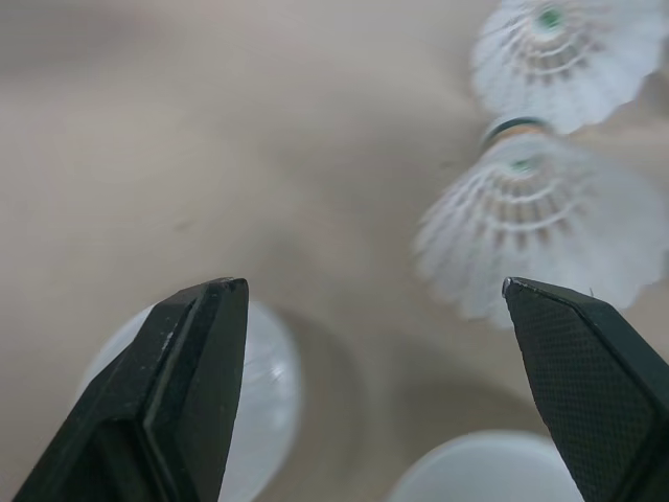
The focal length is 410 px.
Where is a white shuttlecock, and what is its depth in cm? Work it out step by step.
Location: (547, 211)
Endpoints: (447, 189), (637, 292)
Span in the image = sqrt((637 - 447)**2 + (292 - 189)**2) = 216 px
Physical span ~ 7.8 cm
Distance = focal length * physical span / span in the image = 410 * 7.8 / 216 = 14.8 cm
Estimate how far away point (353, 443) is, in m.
0.12
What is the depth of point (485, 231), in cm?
16.1
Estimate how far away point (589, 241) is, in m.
0.15
